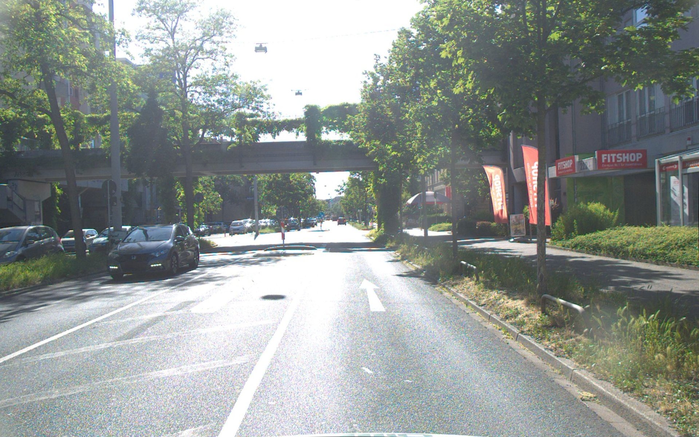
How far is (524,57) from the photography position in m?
8.00

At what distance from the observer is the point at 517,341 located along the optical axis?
24.0 ft

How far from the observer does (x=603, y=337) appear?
6218 mm

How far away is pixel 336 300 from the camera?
1075cm

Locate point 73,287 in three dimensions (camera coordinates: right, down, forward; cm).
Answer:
(-718, 177, 1498)

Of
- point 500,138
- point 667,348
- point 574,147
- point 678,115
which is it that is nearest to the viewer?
point 667,348

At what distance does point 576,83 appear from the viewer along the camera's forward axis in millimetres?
9310

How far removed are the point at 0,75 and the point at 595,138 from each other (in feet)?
82.4

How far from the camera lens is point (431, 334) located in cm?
773

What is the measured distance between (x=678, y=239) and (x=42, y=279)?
16031 mm

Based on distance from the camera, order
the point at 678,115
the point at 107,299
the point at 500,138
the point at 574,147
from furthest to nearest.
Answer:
1. the point at 574,147
2. the point at 678,115
3. the point at 500,138
4. the point at 107,299

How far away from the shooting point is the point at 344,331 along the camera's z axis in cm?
801

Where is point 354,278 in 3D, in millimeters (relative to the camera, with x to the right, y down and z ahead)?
(-24, 1513, 14675)

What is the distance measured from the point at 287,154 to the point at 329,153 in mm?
2875

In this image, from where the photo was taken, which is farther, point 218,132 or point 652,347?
point 218,132

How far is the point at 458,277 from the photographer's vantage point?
13.0m

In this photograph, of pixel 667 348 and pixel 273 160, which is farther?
pixel 273 160

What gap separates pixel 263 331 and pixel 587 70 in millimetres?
6118

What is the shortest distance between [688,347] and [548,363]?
1.38 meters

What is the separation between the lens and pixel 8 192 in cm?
3397

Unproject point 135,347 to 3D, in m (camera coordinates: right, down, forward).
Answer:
(-2.60, 1.50, 6.97)

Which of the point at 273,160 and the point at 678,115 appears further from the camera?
the point at 273,160

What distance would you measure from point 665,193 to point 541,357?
18.9m
